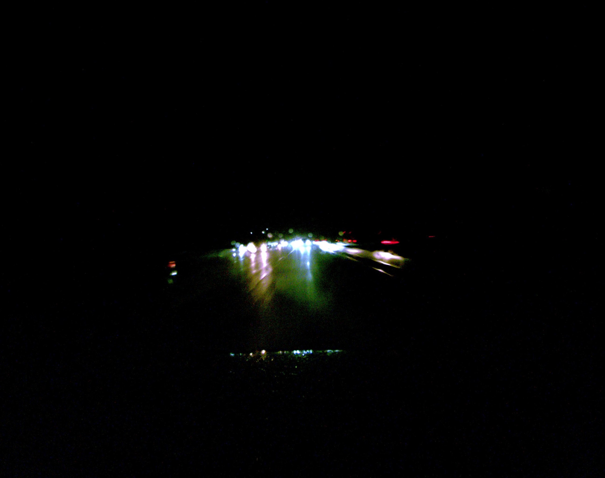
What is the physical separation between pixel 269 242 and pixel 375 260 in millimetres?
29689

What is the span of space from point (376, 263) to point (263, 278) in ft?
17.6

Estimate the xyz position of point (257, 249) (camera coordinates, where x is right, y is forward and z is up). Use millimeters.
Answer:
(-7592, 34963, -1386)

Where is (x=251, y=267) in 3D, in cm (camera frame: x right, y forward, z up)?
(-336, 1359, -169)

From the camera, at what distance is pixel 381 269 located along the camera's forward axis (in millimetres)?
9111

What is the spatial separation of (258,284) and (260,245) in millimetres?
27552

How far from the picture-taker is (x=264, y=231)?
35722 mm

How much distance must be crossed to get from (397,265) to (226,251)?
45786 mm

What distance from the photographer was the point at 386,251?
44.5 ft

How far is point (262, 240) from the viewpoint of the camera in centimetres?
3514

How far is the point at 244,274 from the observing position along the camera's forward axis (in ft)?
36.4

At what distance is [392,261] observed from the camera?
826 cm

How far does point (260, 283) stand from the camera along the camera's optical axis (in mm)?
8531

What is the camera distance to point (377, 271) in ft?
31.1

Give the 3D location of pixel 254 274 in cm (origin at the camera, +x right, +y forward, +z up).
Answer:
(-250, 1086, -168)

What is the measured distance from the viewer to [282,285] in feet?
25.5
